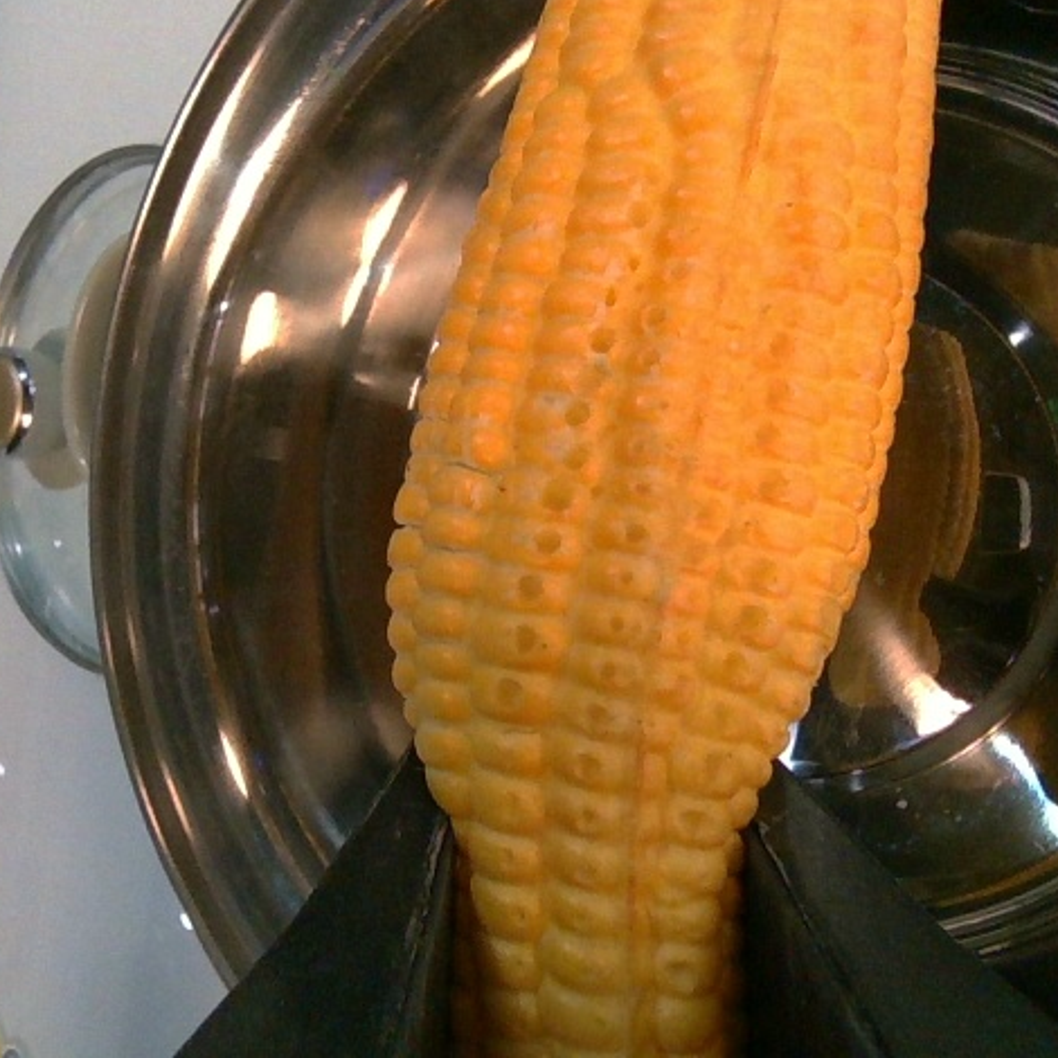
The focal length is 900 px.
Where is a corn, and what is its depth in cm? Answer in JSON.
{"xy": [653, 433], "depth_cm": 7.3}
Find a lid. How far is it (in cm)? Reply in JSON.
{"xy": [1014, 732], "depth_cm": 17.7}
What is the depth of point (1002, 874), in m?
0.169
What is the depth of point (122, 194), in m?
0.389
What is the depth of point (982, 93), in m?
0.161
